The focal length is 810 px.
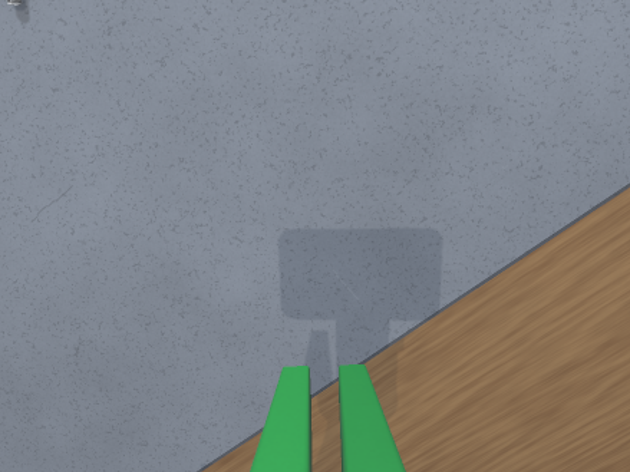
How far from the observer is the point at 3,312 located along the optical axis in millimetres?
261

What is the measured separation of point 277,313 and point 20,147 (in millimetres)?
90

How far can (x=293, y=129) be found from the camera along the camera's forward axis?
0.225 m

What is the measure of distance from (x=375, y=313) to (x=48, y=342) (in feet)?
0.355

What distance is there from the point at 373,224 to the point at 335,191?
1.5cm

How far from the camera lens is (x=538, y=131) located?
8.53 inches

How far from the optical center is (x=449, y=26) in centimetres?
20.9

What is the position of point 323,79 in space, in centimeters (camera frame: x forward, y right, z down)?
(21.9, 0.2, -4.2)

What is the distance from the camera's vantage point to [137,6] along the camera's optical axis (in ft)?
0.714

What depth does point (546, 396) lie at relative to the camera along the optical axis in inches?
48.38

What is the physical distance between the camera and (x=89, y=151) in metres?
0.236

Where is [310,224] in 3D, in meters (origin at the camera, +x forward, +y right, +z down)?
(0.236, -0.001, -0.003)

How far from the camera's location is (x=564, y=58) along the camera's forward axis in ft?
0.685

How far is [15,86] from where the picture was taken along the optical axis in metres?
0.231

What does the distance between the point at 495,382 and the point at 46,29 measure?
1103 millimetres

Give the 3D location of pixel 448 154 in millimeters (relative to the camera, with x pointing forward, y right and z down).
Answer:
(222, 37, -22)
